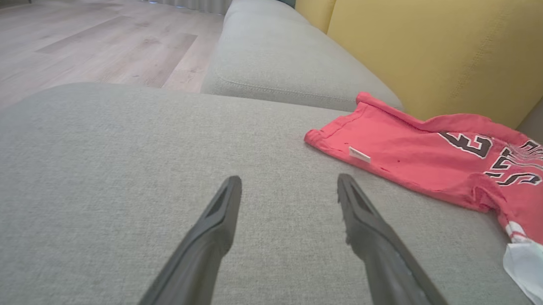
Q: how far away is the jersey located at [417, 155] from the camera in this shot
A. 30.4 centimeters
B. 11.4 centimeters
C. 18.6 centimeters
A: A
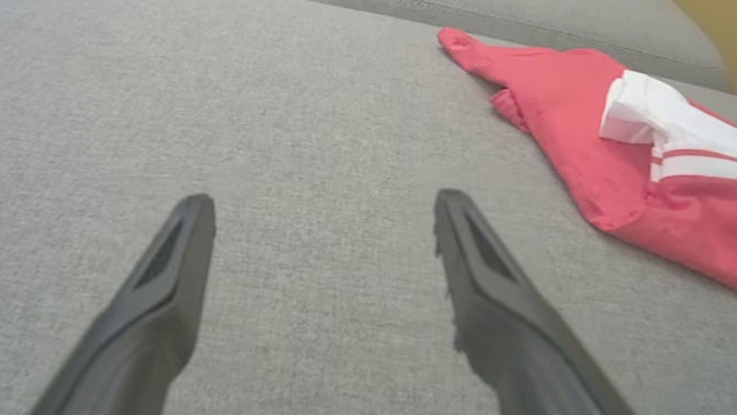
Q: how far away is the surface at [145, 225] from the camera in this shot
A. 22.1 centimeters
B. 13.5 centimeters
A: A
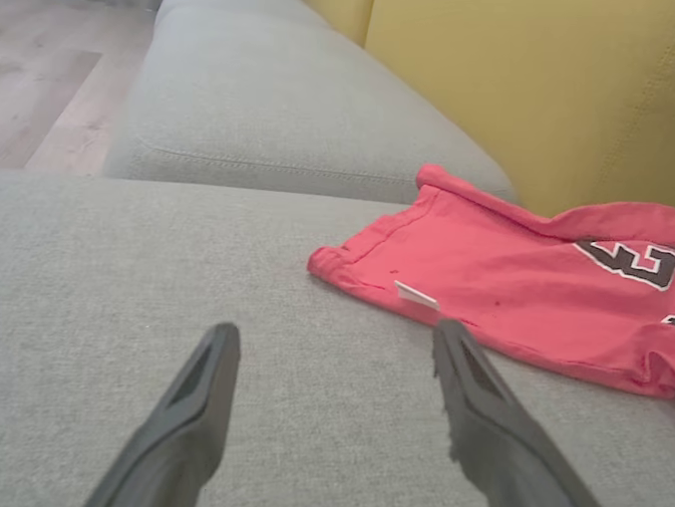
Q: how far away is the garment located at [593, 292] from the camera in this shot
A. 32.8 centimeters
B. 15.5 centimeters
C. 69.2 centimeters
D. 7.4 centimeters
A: A
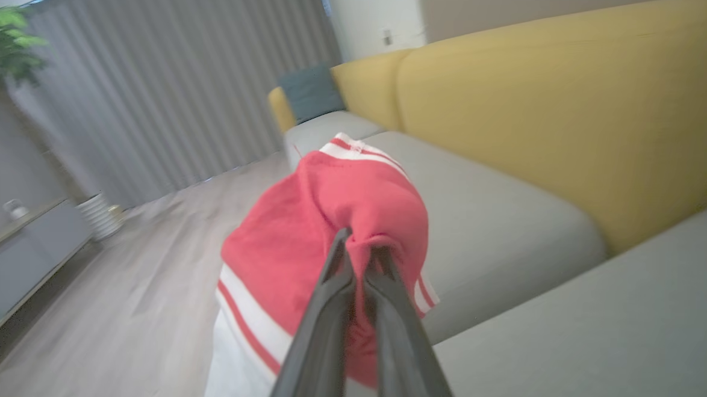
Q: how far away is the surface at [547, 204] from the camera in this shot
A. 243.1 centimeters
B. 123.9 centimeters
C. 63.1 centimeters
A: C
